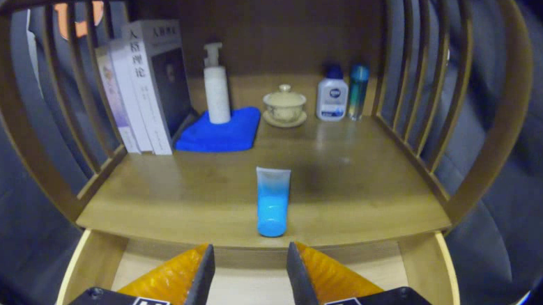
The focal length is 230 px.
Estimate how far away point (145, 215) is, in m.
0.256
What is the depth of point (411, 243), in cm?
26.2
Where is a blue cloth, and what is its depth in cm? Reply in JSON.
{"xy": [208, 136], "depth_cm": 38.7}
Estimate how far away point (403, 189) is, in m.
0.265
